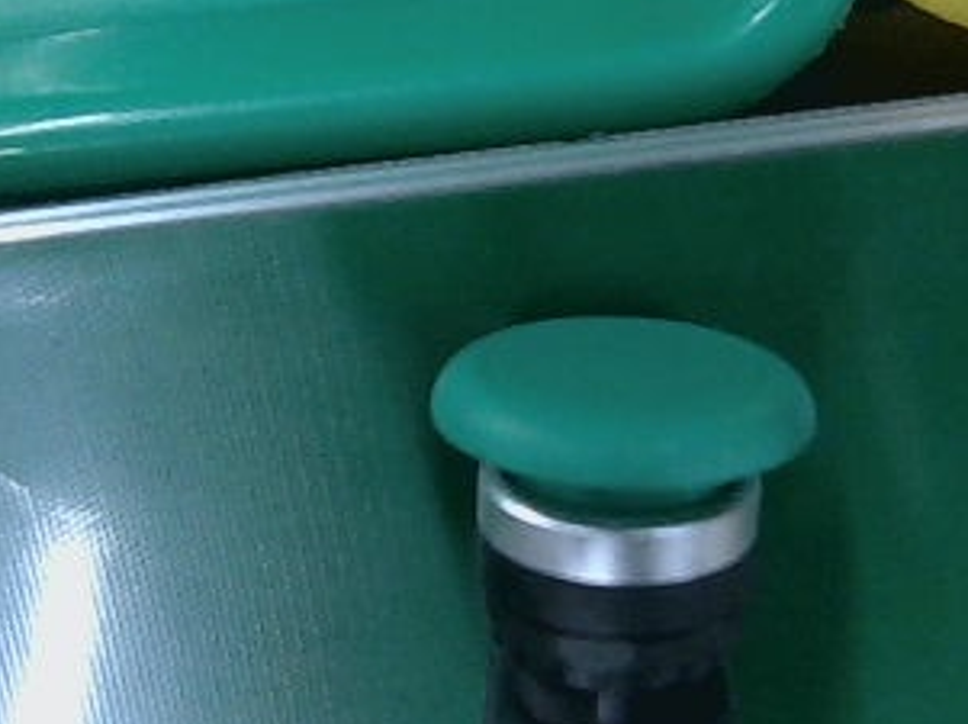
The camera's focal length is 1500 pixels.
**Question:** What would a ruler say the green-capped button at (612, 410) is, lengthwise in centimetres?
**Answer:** Approximately 4.2 centimetres

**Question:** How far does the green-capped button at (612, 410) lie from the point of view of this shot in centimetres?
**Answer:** Approximately 15.8 centimetres

